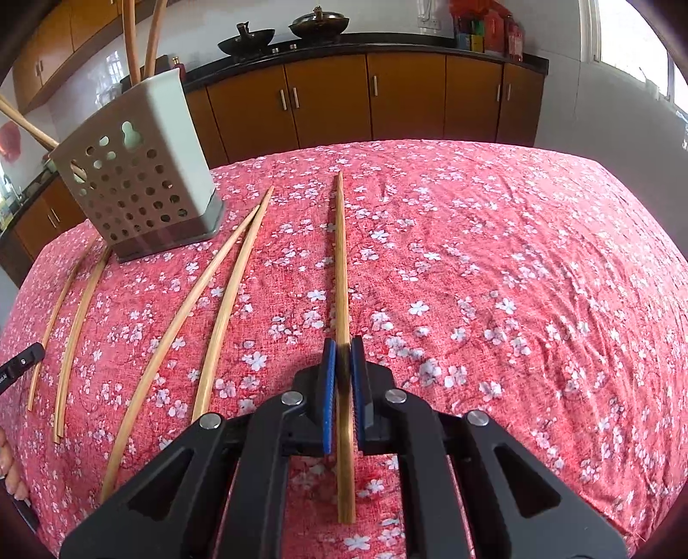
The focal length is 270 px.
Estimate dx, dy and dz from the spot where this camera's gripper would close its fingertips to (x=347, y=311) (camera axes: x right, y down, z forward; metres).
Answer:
(0.001, -0.020, 0.012)

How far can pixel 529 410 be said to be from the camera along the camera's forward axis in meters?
0.094

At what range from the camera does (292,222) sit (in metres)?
0.202

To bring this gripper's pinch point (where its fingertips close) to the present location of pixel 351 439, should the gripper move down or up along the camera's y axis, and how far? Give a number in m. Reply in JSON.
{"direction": "down", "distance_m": 0.032}

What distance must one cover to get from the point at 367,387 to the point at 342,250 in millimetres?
108

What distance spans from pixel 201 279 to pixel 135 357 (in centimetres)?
7.4

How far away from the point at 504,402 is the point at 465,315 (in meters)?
0.053

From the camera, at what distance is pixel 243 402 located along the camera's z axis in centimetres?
11.4

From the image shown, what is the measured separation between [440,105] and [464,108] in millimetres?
154

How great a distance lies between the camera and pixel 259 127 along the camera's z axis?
1.083 m

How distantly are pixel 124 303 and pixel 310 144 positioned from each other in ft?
4.111

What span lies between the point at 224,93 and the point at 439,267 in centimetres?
127.9

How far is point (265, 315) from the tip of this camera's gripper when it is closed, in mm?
52

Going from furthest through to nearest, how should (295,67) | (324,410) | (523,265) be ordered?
1. (295,67)
2. (523,265)
3. (324,410)

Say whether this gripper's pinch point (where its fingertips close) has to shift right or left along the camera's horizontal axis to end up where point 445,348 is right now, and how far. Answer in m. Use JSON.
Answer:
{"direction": "right", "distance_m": 0.050}

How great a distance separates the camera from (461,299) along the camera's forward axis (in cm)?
14.1

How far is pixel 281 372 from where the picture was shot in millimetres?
124

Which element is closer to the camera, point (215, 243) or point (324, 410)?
point (324, 410)

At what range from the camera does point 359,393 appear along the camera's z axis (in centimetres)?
7.6

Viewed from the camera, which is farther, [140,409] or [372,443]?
[140,409]

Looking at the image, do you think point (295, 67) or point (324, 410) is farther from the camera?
point (295, 67)

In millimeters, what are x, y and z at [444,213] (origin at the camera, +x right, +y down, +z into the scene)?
(80, -52, 196)

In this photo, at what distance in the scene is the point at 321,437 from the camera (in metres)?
0.061

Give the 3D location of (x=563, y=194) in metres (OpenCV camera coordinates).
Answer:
(0.253, -0.098, 0.215)

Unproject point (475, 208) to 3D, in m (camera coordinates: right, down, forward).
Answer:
(0.111, -0.060, 0.199)

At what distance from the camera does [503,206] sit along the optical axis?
7.89 inches

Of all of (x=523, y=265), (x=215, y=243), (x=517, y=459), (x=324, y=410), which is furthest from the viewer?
(x=215, y=243)
